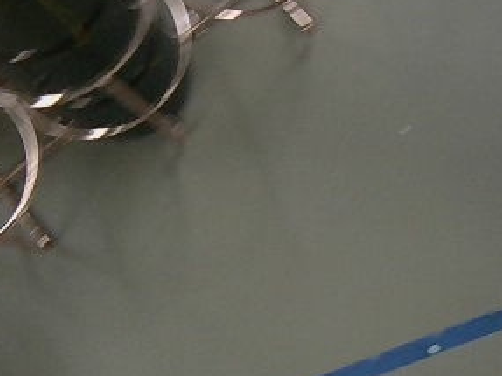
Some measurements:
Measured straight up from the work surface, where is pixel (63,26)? Approx. 12.4 cm.
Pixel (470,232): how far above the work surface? Approx. 0.0 cm.
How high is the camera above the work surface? Approx. 39.3 cm.
